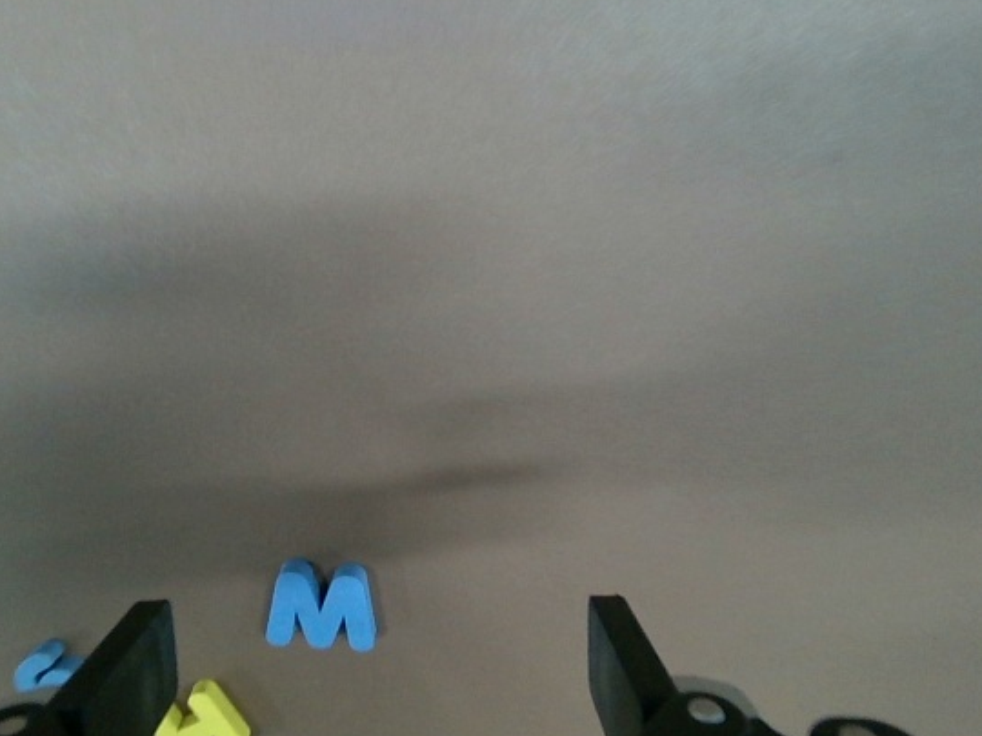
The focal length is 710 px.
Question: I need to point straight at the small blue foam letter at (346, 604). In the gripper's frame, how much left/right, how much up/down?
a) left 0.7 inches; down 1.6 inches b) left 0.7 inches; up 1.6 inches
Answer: a) left 0.7 inches; down 1.6 inches

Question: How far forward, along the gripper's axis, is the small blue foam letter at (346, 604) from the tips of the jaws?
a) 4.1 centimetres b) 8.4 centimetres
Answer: b) 8.4 centimetres

